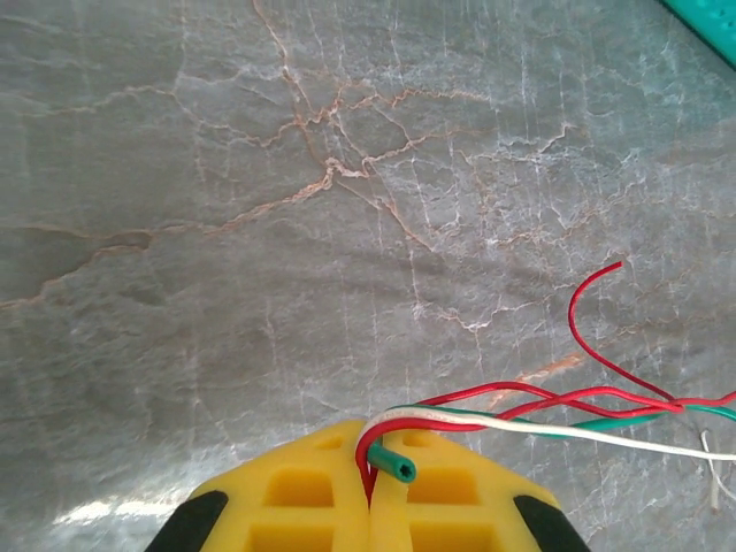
How far off is the point at (600, 184) from whoever took this picture?
1. 193 millimetres
2. 388 millimetres
-> 1.
What's the as-the-crow-flies distance from the point at (511, 99) to the point at (731, 345)?
1. 109 millimetres
2. 205 millimetres
-> 2.
Which is the closer of the two, the point at (731, 345) or the point at (511, 99)?
1. the point at (511, 99)
2. the point at (731, 345)
-> 1.
